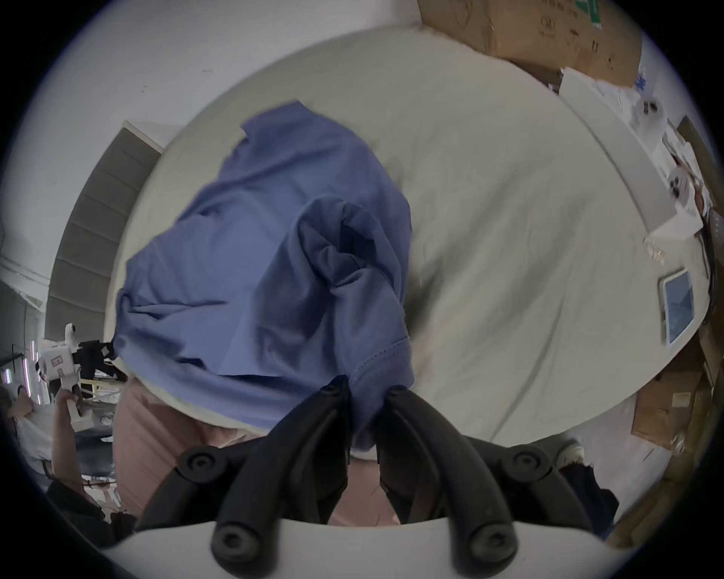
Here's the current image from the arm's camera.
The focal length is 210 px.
**Between the spot at (500, 369) and the spot at (215, 281), which is nearer the lens? Tell me briefly.**
Looks like the spot at (500, 369).

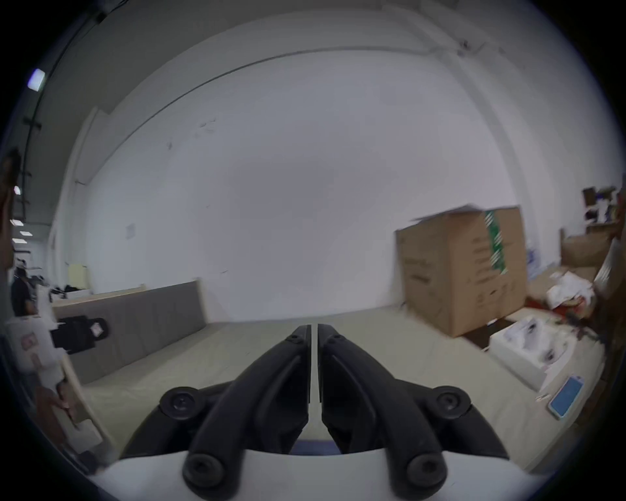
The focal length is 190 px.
**Between the spot at (220, 156) and the spot at (423, 280), which is nearer the lens? Tell me briefly.**
Looks like the spot at (423, 280).

